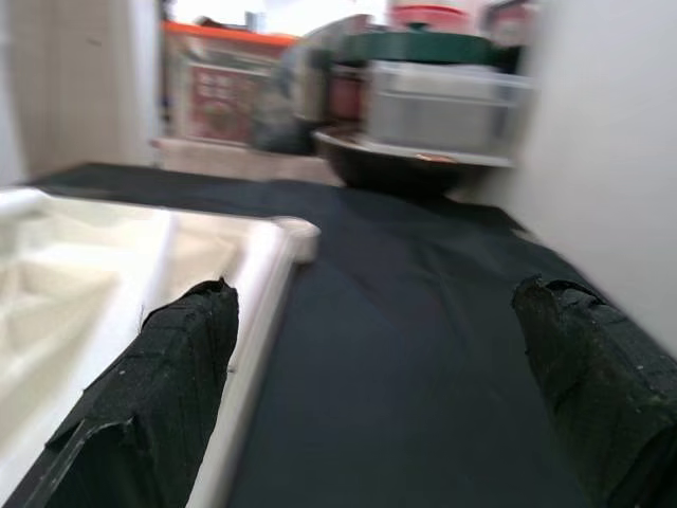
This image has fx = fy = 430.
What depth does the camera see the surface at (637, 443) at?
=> 6 cm
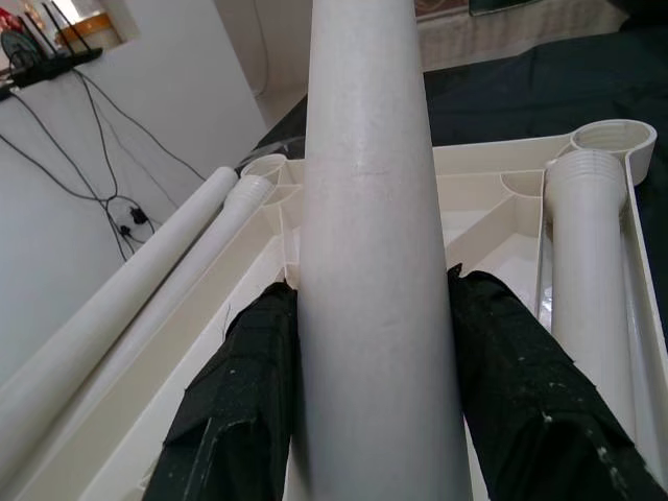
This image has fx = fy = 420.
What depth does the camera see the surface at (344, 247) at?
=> 8 cm
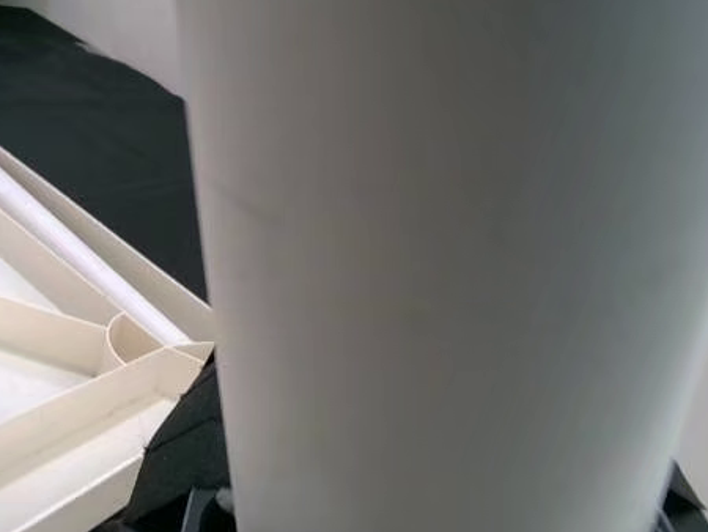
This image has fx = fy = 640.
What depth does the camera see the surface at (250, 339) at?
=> 6 cm
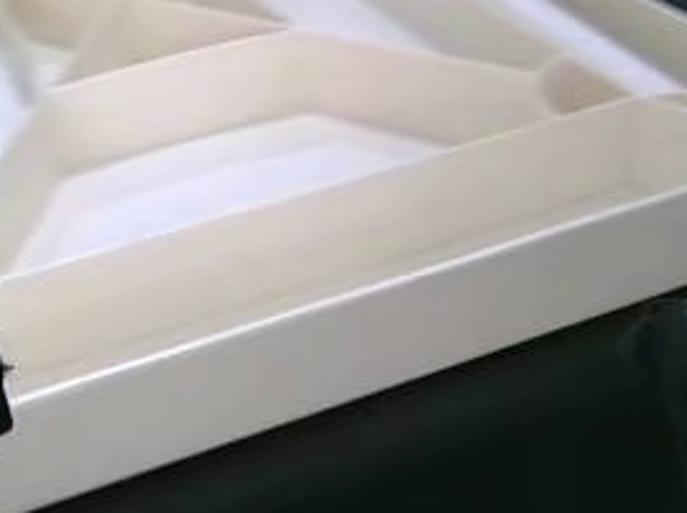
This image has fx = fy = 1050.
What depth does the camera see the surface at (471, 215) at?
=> 31 cm
